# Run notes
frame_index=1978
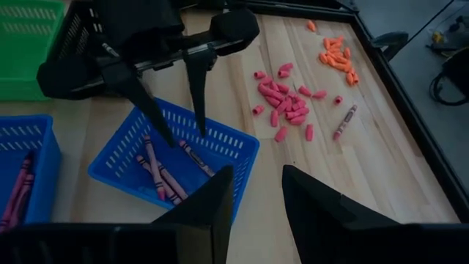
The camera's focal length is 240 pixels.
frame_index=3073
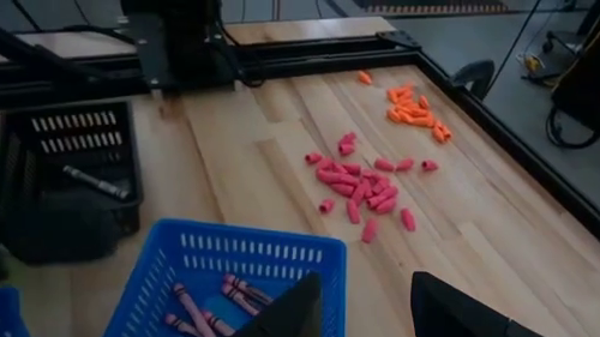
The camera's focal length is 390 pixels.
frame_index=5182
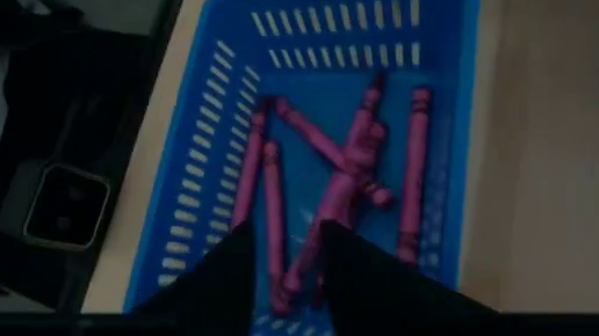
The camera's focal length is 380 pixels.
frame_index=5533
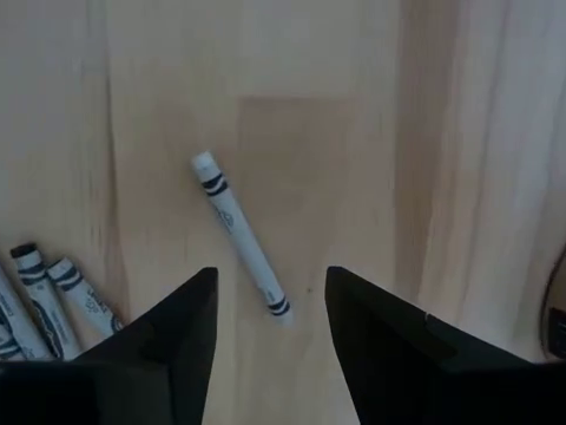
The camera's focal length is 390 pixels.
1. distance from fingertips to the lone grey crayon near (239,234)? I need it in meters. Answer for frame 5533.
0.050 metres
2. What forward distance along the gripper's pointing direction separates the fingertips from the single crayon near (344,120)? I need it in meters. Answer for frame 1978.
0.291 metres
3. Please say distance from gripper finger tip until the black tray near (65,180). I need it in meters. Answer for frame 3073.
0.403 metres
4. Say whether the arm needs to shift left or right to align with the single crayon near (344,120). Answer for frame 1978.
Right
